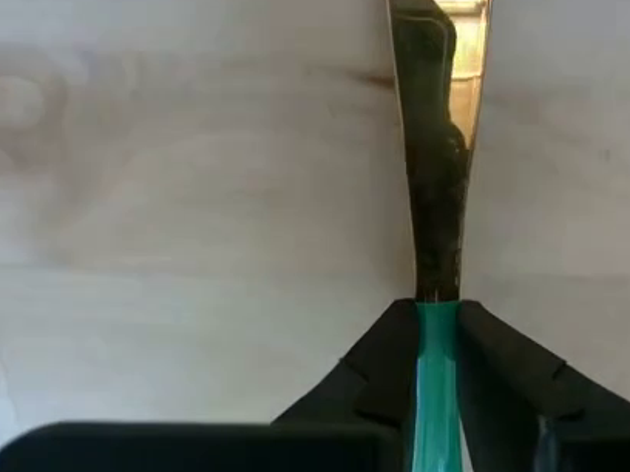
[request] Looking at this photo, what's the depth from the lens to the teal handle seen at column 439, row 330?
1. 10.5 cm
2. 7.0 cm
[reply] 1.
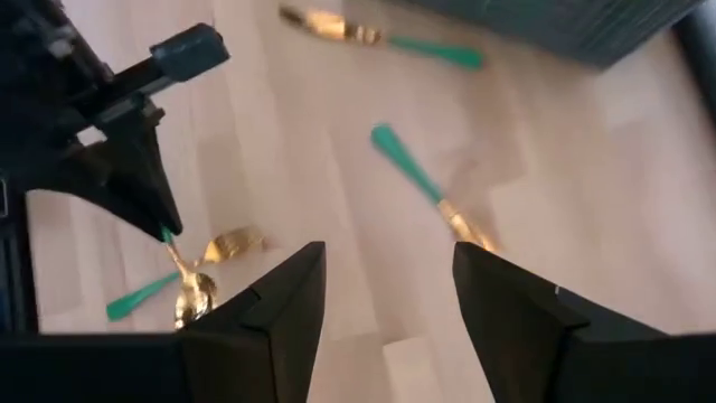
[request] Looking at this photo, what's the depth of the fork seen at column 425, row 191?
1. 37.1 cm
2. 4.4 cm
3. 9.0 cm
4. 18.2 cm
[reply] 1.
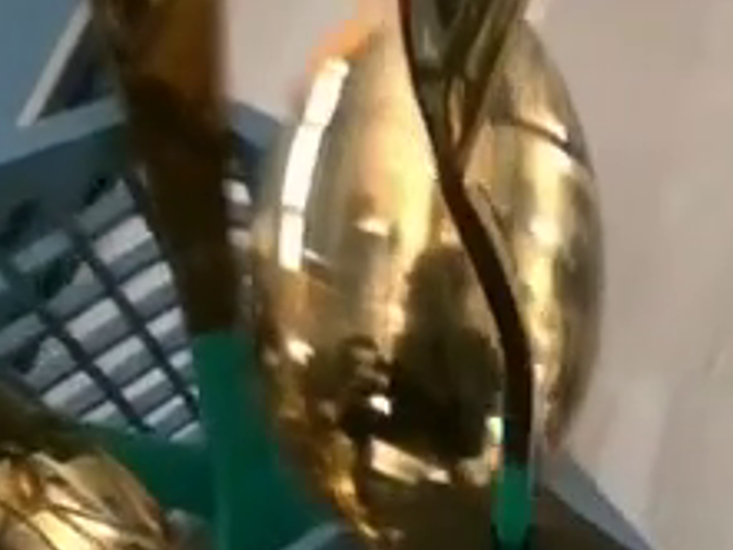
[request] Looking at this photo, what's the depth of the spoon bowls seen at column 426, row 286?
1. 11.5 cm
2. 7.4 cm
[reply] 1.
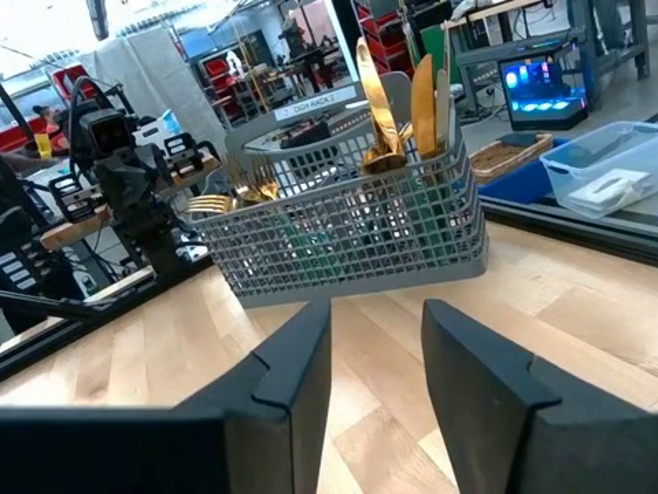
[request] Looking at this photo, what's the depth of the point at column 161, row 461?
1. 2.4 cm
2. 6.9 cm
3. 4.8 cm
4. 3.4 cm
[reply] 4.
